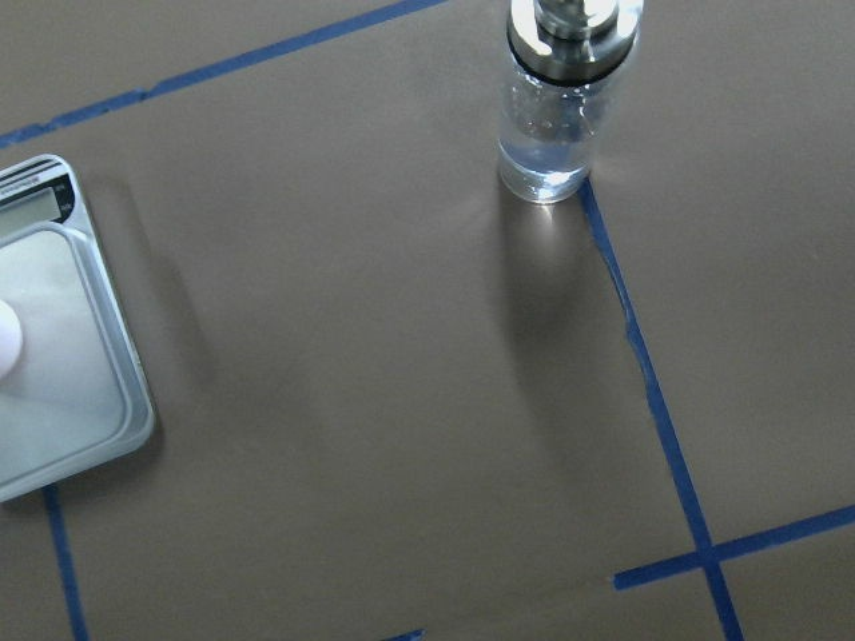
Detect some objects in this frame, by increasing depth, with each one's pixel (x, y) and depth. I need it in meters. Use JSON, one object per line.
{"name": "clear glass bottle", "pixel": [565, 60], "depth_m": 0.246}
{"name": "white round object", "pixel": [11, 333], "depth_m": 0.375}
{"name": "silver digital scale", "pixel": [74, 395], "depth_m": 0.383}

